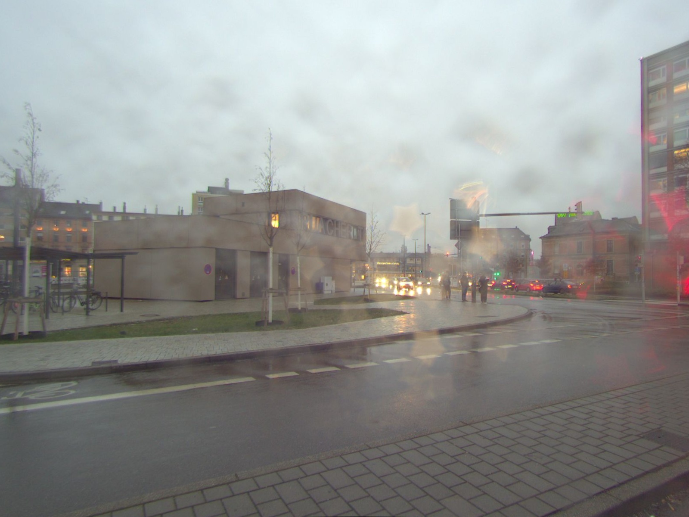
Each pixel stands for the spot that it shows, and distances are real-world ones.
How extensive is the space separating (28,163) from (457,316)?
12.8 meters

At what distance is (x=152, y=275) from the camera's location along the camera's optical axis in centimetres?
2477

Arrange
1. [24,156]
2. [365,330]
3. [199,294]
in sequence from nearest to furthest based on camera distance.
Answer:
[365,330], [24,156], [199,294]

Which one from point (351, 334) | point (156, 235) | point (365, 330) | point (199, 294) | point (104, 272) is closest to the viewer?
point (351, 334)

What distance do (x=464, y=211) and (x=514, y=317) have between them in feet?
42.0

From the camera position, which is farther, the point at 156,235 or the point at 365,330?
the point at 156,235

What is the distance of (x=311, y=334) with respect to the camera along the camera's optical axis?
32.5 feet

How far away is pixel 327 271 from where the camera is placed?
35.8m

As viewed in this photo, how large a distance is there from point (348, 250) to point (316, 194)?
7.03 m

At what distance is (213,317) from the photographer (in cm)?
1654

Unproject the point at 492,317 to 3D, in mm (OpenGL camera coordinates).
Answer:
(4731, -1798, -13347)

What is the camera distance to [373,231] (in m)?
26.3

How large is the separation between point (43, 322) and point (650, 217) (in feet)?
275

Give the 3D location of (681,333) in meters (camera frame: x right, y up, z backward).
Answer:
(19.98, -4.25, -24.35)

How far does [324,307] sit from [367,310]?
3000 millimetres

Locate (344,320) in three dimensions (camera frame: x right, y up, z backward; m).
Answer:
(0.00, -1.81, -12.97)

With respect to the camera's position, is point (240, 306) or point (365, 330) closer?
point (365, 330)

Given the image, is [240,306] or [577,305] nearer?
[240,306]

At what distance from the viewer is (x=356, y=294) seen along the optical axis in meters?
29.5

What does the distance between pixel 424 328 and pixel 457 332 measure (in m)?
0.84

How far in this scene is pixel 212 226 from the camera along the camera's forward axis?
24.0m

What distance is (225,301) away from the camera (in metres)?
22.0

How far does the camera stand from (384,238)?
26.0 metres
